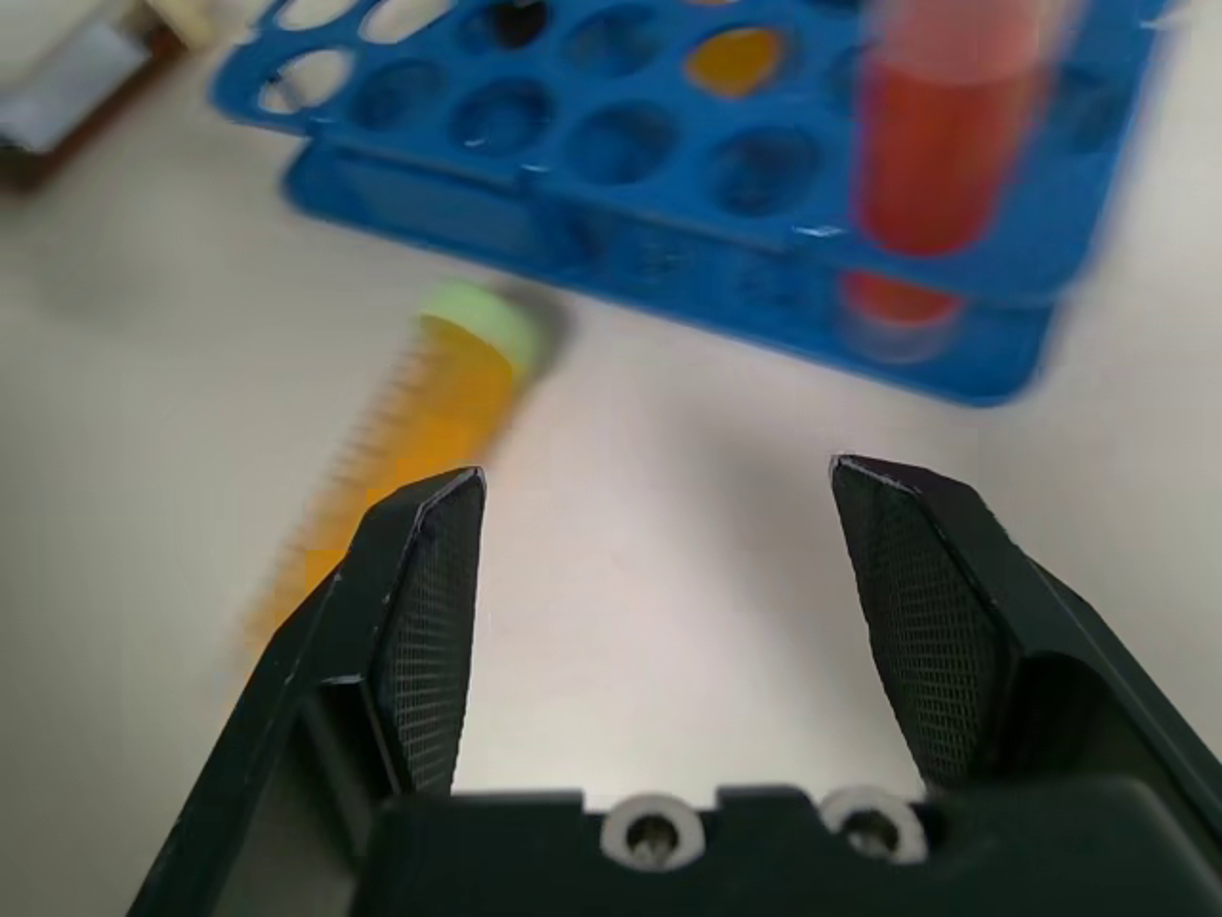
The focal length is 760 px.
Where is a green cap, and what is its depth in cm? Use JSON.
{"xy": [461, 304], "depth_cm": 19.9}
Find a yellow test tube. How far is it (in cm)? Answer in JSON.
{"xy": [443, 409], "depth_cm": 19.1}
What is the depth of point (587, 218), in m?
0.203
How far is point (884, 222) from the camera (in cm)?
15.1
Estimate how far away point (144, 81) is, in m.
0.302
